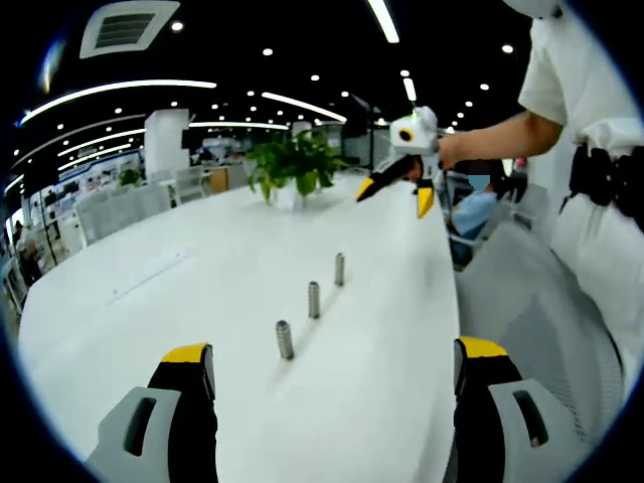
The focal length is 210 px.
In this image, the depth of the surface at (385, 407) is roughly 16.5 cm.
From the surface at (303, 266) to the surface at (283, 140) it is 52.0 cm.
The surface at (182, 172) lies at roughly 238.1 cm from the camera.
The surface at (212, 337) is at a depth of 23.7 cm.
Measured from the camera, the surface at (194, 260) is 42.0 cm away.
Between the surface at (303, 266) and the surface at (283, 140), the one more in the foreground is the surface at (303, 266).
